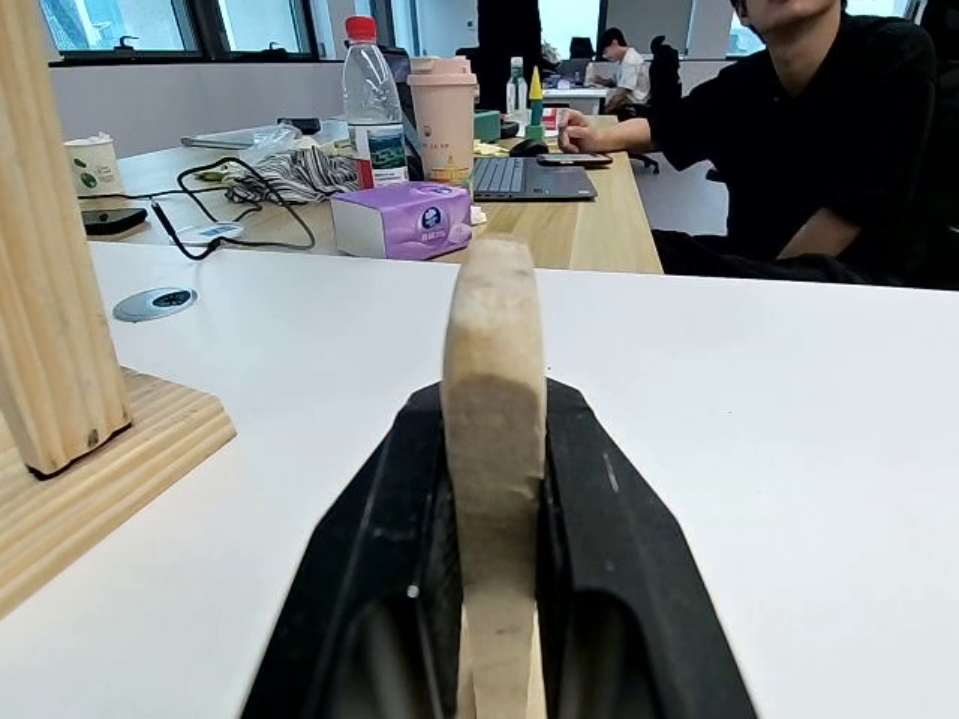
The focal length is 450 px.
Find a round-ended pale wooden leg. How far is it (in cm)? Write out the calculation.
Location: (495, 382)
Endpoints: (451, 478), (541, 478)
Apparent span = 541 - 451 = 90 px
Real span ≈ 1.2 cm
Distance from the camera = focal length * real span / apparent span = 450 * 1.2 / 90 = 6.0 cm
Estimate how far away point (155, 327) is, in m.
0.33
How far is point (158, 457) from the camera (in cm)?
20.1
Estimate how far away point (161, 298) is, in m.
0.37
